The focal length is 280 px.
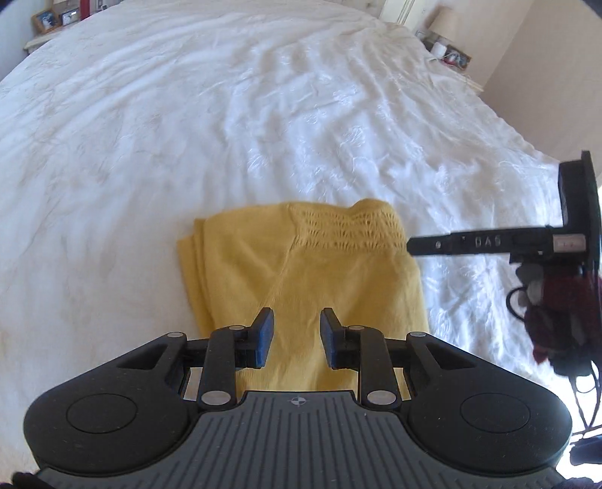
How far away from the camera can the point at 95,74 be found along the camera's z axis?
1.141 ft

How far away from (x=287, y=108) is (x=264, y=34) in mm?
446

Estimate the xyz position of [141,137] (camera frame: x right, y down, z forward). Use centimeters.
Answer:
(-19.9, -14.5, 29.6)

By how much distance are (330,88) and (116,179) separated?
410mm

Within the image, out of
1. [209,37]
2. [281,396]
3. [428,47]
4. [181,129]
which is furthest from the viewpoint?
[428,47]

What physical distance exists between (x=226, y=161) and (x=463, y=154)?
424mm

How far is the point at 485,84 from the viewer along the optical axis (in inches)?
57.22

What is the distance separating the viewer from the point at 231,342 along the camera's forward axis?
0.090m

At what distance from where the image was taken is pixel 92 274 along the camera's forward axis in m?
0.200

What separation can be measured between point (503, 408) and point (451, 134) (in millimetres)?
596

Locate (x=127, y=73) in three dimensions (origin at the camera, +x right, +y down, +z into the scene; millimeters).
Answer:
(-312, -327, 366)

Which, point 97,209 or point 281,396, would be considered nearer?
point 281,396

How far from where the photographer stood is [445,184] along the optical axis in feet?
1.294

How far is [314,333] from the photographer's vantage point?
0.206m

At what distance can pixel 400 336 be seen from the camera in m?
0.216

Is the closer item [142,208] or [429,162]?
[142,208]

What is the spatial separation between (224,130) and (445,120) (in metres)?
0.504

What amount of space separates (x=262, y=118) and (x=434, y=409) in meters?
0.400

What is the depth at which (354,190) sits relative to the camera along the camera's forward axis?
0.334 meters

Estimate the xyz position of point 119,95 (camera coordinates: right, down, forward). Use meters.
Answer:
(-0.284, -0.249, 0.329)

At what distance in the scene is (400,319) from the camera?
0.223 meters

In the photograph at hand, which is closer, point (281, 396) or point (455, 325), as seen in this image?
point (281, 396)

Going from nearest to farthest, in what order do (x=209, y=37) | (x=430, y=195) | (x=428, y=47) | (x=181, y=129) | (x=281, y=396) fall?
(x=281, y=396)
(x=181, y=129)
(x=430, y=195)
(x=209, y=37)
(x=428, y=47)
